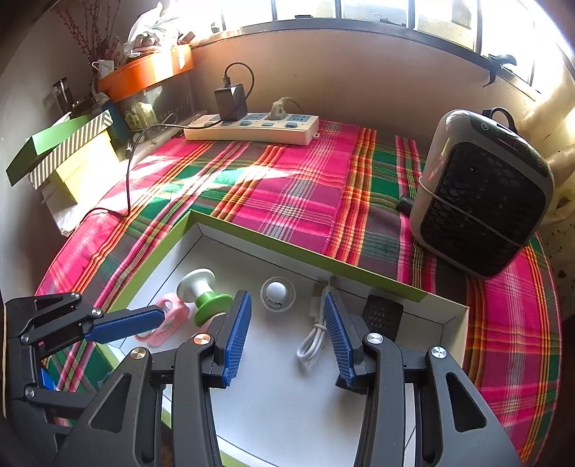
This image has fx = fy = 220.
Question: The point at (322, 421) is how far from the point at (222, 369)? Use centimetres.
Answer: 9.4 cm

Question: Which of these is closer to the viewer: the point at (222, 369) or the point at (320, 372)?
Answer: the point at (222, 369)

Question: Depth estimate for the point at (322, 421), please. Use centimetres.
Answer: 10.7 cm

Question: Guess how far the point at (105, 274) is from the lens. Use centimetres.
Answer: 19.1 cm

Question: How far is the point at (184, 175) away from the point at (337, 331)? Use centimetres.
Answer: 30.0 cm

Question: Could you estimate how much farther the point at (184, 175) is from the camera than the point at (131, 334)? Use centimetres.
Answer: 18.3 cm

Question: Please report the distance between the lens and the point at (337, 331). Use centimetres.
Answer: 8.9 cm

